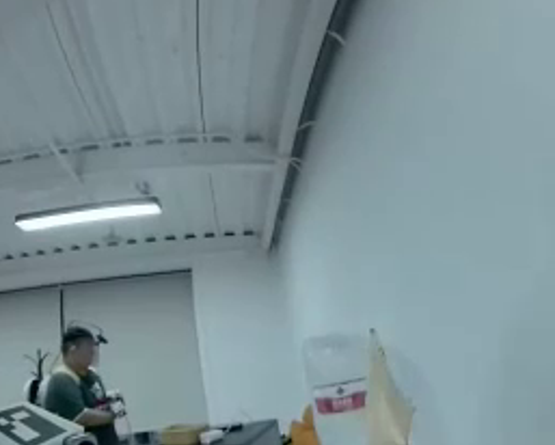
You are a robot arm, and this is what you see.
Operator: Measure how far the spot at pixel (x=325, y=83) and the spot at pixel (x=331, y=169) are from each other.
A. 1.8 feet
B. 0.8 feet
C. 8.2 feet
D. 3.8 feet
Robot: A
Operator: which is deeper the spot at pixel (x=325, y=83) or the spot at pixel (x=415, y=173)
A. the spot at pixel (x=415, y=173)
B. the spot at pixel (x=325, y=83)
Robot: B
Operator: Depth ordering question: the spot at pixel (x=331, y=400) in front of the spot at pixel (x=251, y=366) relative to the camera?
A. Yes
B. No
Robot: A
Operator: distance camera the spot at pixel (x=255, y=357)
A. 5.9 feet
B. 11.4 feet
C. 3.1 feet
D. 1.6 feet
Robot: B
Operator: Find the real distance, not the image one, between the spot at pixel (x=255, y=357) and the spot at pixel (x=415, y=173).
A. 10.2 feet
B. 30.1 feet
C. 17.6 feet
D. 6.0 feet
Robot: A
